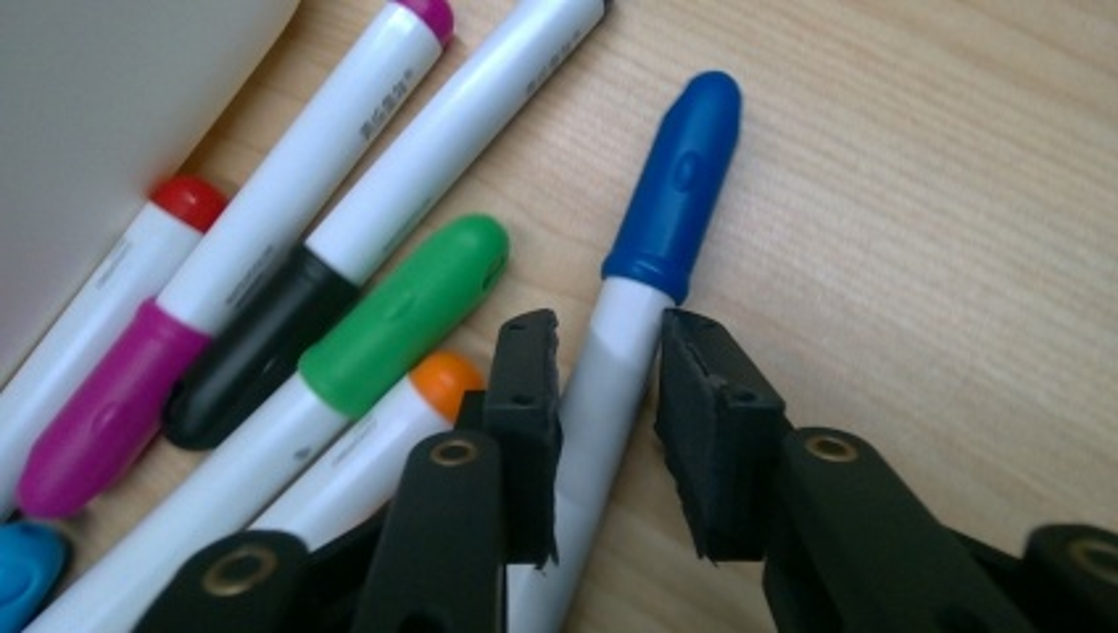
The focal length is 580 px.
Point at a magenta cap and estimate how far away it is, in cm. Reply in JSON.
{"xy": [101, 418], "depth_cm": 11.0}
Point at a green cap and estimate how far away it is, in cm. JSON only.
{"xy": [407, 309], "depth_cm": 10.8}
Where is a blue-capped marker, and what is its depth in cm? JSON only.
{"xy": [673, 185], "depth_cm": 11.1}
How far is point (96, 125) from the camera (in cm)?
10.4
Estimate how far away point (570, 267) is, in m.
0.122
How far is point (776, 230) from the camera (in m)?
0.119
